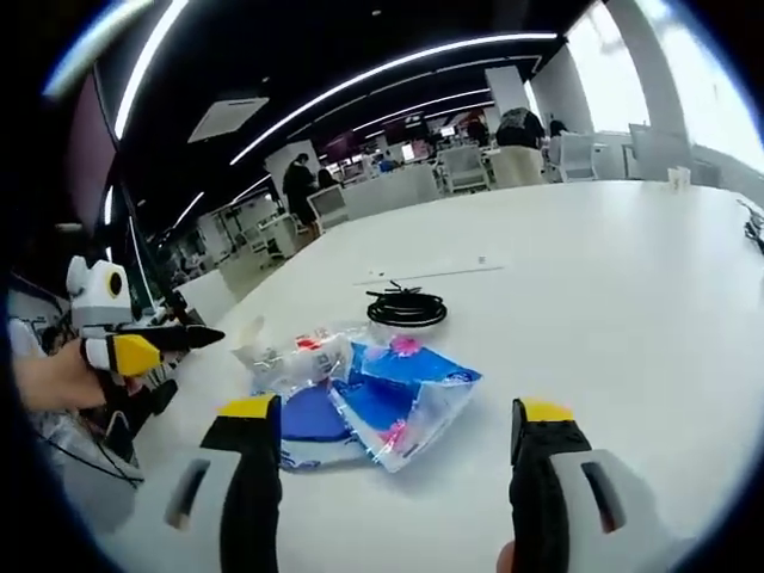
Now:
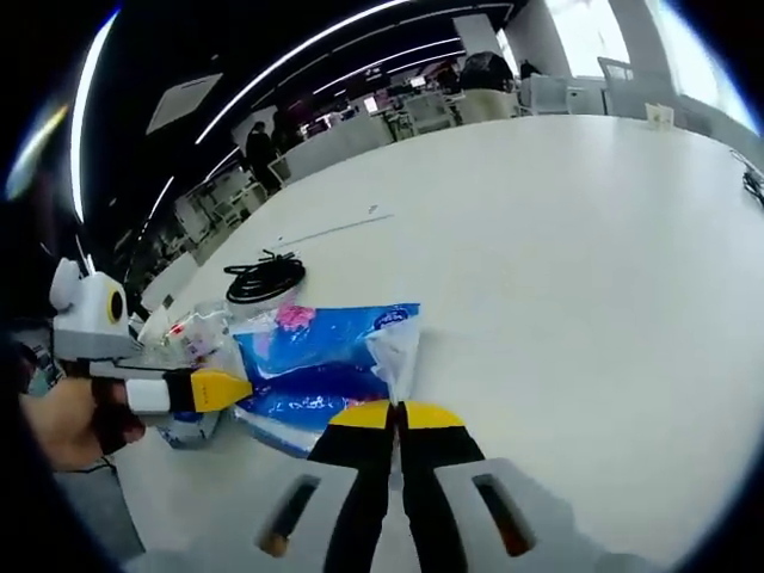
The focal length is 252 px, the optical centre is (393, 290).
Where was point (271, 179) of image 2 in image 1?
[308, 212]
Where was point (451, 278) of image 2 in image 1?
[575, 316]
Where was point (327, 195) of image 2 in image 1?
[413, 239]
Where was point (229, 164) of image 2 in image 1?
[258, 190]
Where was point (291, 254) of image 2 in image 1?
[417, 290]
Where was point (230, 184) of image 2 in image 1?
[256, 211]
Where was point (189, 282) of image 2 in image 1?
[239, 301]
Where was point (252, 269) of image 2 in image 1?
[383, 297]
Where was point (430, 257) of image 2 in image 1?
[554, 302]
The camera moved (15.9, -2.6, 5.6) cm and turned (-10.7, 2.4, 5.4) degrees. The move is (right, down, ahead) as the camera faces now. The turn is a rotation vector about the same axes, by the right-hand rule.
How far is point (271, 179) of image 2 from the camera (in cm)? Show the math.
Match in image 1: (308, 212)
Lens distortion: too large to triangulate
Depth ≈ 285.0 cm
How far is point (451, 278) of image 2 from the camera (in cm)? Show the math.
Match in image 1: (575, 316)
Lens distortion: too large to triangulate
Depth ≈ 19.3 cm
